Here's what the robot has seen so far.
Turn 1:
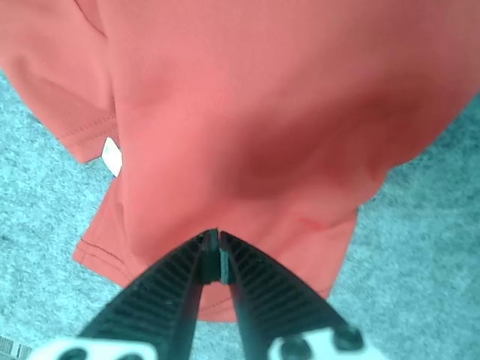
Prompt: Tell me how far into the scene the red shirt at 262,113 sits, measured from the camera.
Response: about 4.7 inches

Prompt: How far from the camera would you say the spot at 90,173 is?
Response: about 7.7 inches

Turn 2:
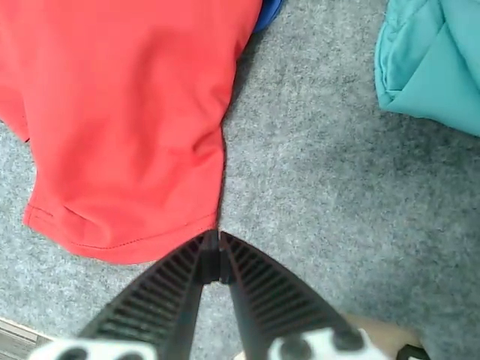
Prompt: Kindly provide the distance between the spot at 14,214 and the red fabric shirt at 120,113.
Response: about 5.8 inches

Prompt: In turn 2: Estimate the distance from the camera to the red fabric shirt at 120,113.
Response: about 8.0 inches

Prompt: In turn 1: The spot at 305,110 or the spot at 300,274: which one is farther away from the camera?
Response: the spot at 300,274

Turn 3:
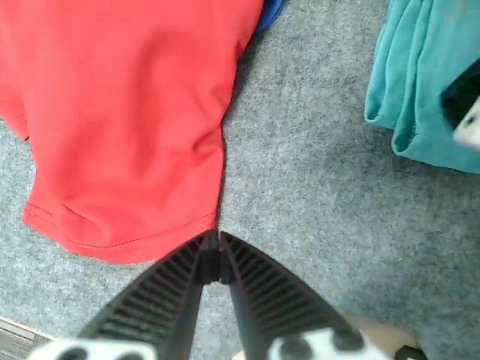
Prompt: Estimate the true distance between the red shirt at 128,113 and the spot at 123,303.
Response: about 5.5 inches

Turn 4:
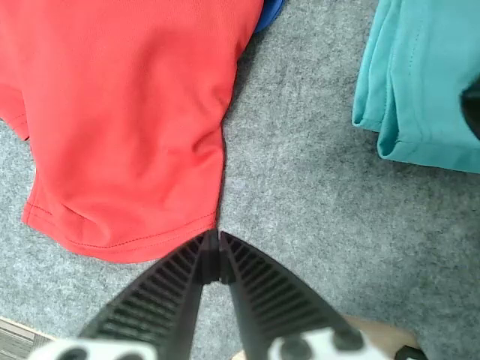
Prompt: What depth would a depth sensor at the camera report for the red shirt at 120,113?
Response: about 8.0 inches

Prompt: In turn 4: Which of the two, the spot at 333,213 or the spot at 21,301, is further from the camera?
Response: the spot at 21,301

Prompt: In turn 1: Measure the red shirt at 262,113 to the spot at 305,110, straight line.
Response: about 0.6 inches

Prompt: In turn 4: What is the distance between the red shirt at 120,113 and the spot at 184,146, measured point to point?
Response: about 1.7 inches

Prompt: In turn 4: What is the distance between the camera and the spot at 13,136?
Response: about 10.6 inches

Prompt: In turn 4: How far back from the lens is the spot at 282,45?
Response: about 8.9 inches

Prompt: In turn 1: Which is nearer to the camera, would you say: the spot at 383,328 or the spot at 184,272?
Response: the spot at 184,272

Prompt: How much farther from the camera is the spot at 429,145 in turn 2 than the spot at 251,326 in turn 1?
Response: 5.0 inches

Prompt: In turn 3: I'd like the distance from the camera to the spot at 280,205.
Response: about 9.1 inches

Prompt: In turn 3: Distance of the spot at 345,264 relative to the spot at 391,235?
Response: about 1.4 inches

